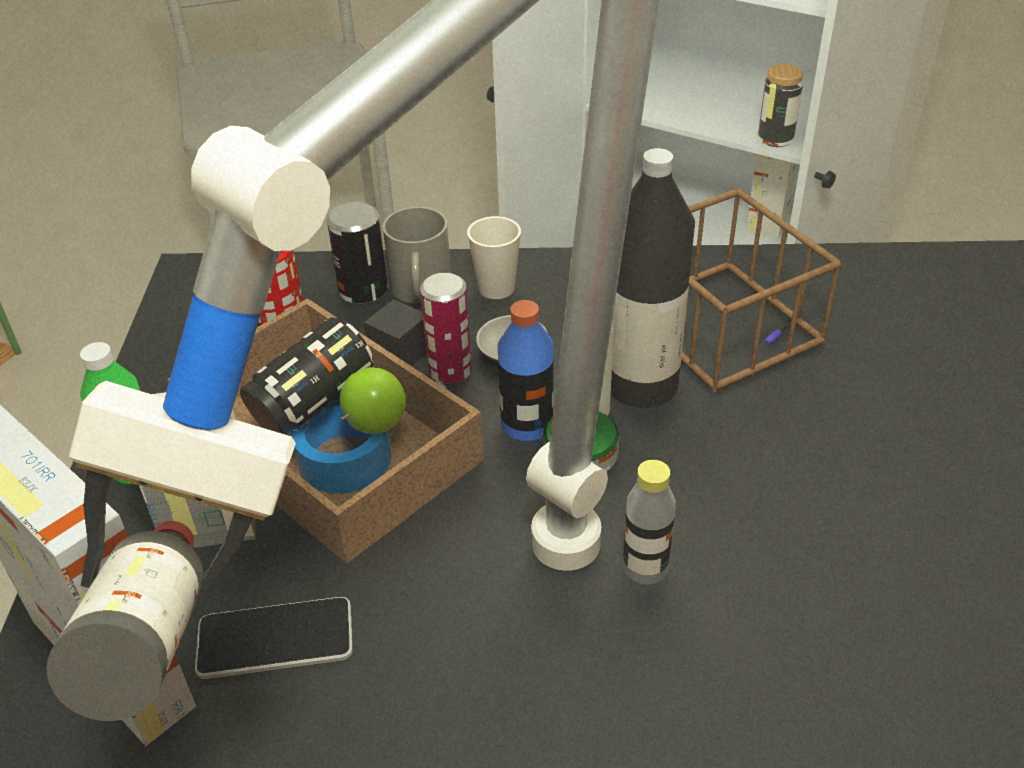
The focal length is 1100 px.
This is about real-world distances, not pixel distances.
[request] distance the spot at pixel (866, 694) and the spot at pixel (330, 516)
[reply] 53.5 cm
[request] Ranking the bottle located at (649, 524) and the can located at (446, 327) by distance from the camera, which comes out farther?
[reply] the can
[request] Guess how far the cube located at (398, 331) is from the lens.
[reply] 131.9 cm
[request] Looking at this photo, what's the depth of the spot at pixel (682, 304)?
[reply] 120.8 cm
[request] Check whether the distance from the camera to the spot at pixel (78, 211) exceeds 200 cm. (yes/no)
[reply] yes
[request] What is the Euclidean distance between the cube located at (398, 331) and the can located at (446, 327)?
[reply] 8.1 cm
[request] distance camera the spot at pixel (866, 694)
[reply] 100.0 cm
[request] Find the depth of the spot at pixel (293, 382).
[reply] 115.8 cm
